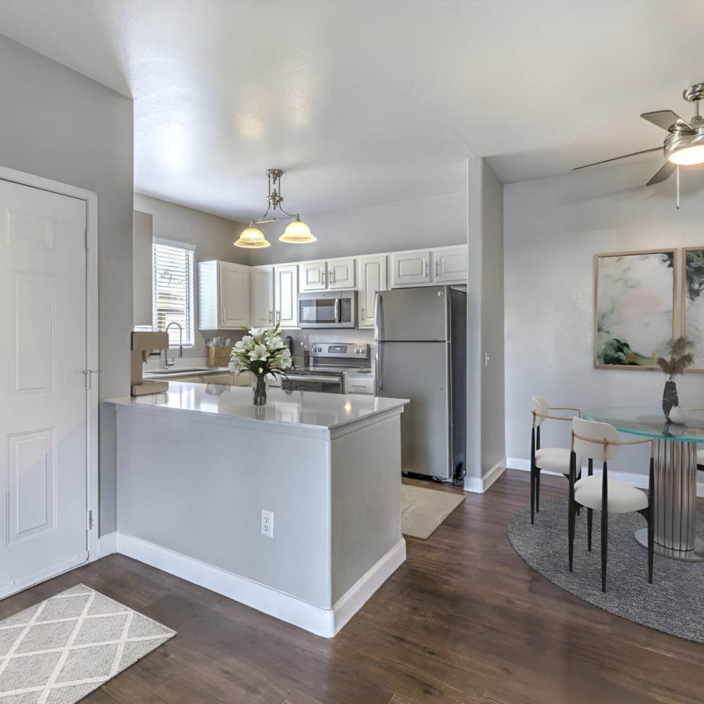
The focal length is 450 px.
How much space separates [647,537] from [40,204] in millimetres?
3985

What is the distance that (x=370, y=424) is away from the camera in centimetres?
228

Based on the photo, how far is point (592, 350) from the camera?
4090mm

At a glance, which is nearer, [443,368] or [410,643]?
[410,643]

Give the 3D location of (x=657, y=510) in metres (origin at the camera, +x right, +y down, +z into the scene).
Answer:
(1.87, 0.97, 2.73)

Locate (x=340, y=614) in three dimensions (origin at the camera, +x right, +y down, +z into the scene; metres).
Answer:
(-0.05, 1.17, 1.99)

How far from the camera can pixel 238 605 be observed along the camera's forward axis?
7.13 feet

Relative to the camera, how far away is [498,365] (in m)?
4.34

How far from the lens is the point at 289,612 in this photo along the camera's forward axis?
2.04 meters

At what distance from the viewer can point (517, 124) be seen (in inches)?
125

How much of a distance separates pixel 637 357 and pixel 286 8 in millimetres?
3717

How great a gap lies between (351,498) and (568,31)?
251 centimetres

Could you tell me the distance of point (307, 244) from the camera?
5.84 meters

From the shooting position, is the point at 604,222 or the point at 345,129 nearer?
the point at 345,129

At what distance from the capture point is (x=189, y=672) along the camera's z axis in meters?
1.73

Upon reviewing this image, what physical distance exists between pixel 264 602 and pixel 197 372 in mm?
3243

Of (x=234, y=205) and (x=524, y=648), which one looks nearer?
(x=524, y=648)

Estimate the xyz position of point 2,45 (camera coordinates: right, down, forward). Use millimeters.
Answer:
(-1737, -1523, 2211)

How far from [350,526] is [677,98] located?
3.30m

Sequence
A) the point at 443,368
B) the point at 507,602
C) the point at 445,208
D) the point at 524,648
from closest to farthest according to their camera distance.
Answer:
the point at 524,648 < the point at 507,602 < the point at 443,368 < the point at 445,208

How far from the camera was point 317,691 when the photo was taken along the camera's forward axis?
5.36 ft

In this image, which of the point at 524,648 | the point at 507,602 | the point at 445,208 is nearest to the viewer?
the point at 524,648

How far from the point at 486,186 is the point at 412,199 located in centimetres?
132
